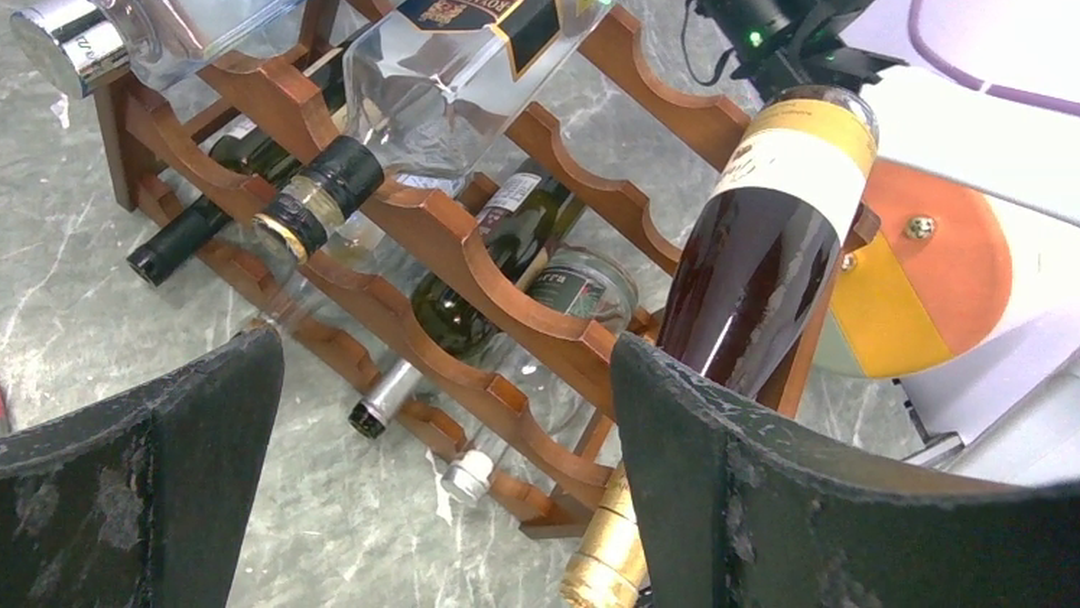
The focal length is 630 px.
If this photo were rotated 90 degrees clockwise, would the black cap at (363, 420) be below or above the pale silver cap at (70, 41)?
Below
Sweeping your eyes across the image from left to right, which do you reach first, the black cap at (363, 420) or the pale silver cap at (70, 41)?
The pale silver cap
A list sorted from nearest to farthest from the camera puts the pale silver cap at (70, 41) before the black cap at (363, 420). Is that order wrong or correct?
Correct
